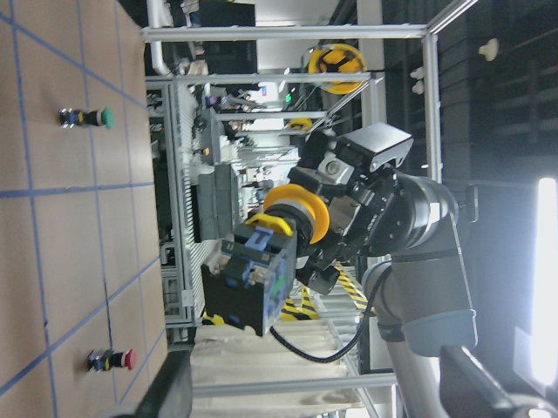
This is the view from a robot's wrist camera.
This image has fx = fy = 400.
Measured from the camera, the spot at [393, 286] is 49.6 centimetres away.
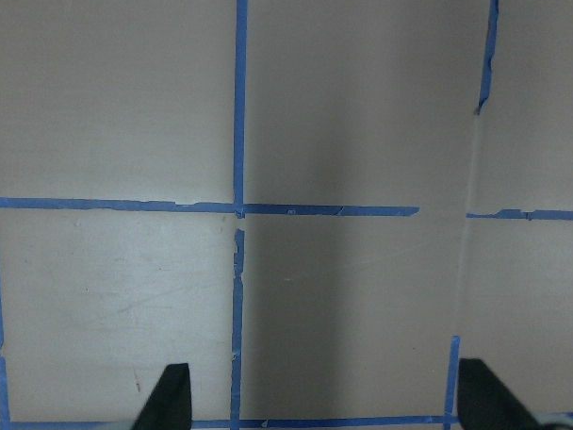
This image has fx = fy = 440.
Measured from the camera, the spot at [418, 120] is 44.0 centimetres away.
